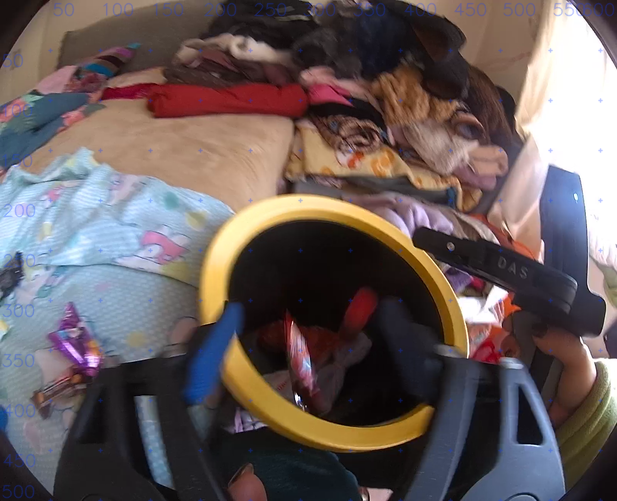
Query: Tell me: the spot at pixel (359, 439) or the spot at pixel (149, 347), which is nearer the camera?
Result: The spot at pixel (359, 439).
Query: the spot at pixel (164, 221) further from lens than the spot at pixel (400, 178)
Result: No.
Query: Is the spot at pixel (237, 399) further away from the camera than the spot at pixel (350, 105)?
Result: No.
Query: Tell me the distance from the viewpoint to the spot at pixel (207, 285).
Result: Approximately 15.3 cm.
